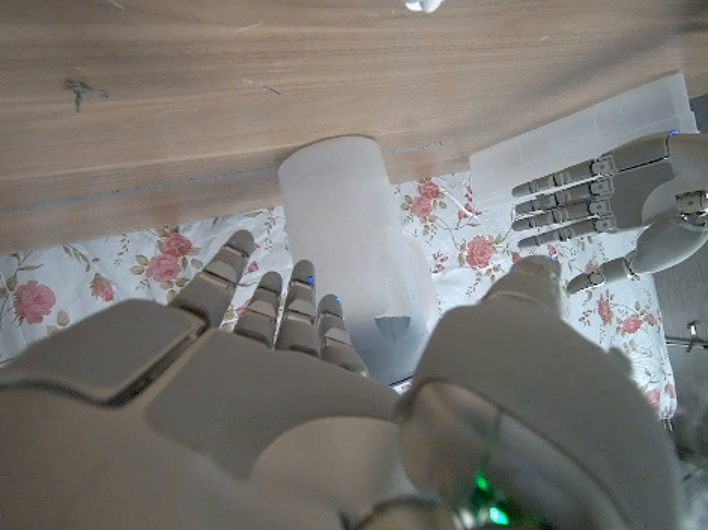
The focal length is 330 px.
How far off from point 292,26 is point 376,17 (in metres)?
0.050

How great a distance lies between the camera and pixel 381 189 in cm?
40.0

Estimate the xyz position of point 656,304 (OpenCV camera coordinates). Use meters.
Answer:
(0.925, 0.113, 1.080)

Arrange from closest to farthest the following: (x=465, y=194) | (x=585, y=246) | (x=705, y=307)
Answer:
(x=465, y=194) → (x=585, y=246) → (x=705, y=307)

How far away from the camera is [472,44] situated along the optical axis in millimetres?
261

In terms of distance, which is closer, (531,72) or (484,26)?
(484,26)

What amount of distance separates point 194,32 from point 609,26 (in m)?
0.327

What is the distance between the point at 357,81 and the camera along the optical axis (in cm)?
26.7

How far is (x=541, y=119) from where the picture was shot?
54.8 centimetres

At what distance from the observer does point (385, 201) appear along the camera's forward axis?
0.401m

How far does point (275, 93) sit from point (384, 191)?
183mm

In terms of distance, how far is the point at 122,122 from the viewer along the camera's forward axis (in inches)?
9.15

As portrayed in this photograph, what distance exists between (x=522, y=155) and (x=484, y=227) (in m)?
0.320

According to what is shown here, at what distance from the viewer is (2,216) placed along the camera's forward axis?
348 millimetres

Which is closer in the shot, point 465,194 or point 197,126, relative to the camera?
point 197,126

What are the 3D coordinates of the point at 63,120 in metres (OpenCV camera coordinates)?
(-0.192, -0.088, 0.212)

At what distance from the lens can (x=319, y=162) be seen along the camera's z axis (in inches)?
14.97

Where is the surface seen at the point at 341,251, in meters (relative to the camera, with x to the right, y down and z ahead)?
(-0.014, -0.014, 0.376)

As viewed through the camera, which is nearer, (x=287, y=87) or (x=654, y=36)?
(x=287, y=87)

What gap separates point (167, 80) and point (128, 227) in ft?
1.460

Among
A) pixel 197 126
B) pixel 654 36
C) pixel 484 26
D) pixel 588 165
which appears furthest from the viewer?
pixel 588 165

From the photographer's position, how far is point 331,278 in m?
0.377

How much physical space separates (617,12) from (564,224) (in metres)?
0.234
